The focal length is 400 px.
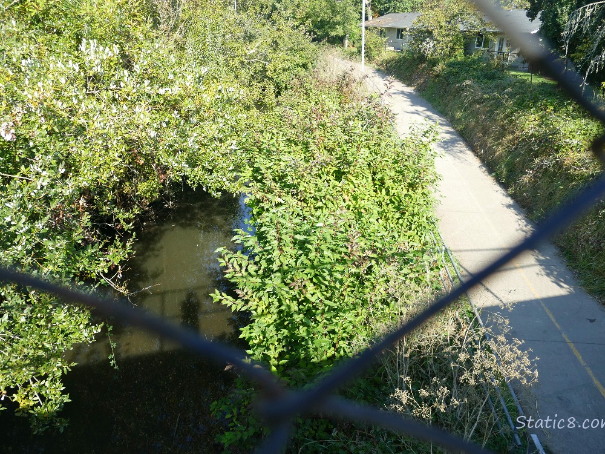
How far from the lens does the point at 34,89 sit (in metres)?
5.56

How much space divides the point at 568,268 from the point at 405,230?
434 centimetres

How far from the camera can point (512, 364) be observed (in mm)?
4724

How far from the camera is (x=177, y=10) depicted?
14328 millimetres

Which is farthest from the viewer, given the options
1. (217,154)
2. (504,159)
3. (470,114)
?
(470,114)

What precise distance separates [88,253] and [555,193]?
36.2 ft

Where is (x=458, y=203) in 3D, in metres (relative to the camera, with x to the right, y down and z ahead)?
(4.49, -0.67, 11.61)

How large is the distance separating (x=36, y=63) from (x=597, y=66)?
13.8m

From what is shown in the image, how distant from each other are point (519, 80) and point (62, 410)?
1818 cm

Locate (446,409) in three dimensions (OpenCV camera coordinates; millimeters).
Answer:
(1805, 2288, 5037)

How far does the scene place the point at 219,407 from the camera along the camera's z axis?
575 cm

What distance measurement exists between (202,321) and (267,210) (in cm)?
295

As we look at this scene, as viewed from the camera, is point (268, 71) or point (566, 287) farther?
point (268, 71)

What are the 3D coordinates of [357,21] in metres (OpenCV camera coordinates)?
(5.57, -20.81, 40.35)

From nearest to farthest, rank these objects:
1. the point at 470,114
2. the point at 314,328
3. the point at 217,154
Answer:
the point at 314,328 → the point at 217,154 → the point at 470,114

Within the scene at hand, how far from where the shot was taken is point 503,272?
0.52m

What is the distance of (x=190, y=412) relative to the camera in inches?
259

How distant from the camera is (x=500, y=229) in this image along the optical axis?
10377 mm

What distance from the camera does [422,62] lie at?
26236mm

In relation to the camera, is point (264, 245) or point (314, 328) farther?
point (264, 245)

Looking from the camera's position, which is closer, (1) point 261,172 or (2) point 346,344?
(2) point 346,344

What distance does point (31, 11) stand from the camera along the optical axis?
7.37 metres

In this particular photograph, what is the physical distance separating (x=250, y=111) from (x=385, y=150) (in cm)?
544
